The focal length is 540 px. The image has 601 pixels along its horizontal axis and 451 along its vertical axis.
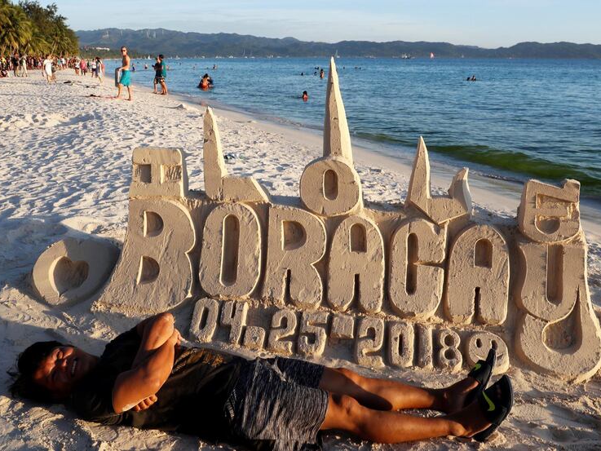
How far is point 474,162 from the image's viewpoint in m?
12.5

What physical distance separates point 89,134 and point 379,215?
29.7ft

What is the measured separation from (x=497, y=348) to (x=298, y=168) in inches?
248

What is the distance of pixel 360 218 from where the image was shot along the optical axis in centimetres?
362

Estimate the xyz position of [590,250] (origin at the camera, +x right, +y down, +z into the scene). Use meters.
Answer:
(3.25, 0.28, 6.11)

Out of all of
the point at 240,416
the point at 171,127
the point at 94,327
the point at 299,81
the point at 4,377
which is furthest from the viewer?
the point at 299,81

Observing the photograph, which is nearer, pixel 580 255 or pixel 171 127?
pixel 580 255

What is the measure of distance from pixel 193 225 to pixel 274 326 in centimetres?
92

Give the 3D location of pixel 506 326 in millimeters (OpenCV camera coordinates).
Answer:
(1360, 667, 3590)

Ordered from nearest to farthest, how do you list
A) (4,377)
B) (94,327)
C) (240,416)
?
(240,416) → (4,377) → (94,327)

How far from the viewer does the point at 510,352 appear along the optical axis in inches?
139

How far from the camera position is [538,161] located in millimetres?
12675

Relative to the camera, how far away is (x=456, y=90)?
38444 millimetres

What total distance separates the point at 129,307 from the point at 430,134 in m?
14.0

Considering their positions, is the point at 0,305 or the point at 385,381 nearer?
the point at 385,381

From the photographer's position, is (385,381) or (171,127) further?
(171,127)

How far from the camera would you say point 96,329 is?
372cm

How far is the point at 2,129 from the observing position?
11.7 m

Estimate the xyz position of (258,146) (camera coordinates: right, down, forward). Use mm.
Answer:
(-930, -1733, 11847)

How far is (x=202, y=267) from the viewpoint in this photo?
3.78 metres

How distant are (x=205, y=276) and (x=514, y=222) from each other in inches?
83.5

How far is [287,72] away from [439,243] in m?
72.8

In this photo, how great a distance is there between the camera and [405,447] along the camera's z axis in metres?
2.77
